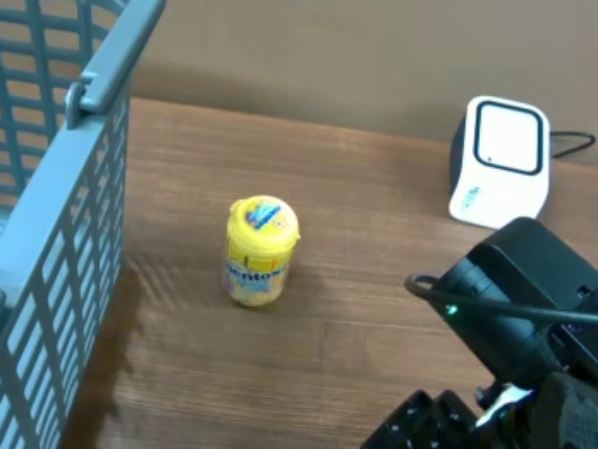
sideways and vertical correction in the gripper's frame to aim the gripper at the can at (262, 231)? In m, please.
Go 0.004 meters to the right and 0.135 meters down.
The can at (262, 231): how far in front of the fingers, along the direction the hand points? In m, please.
Roughly 0.311 meters ahead of the tips.
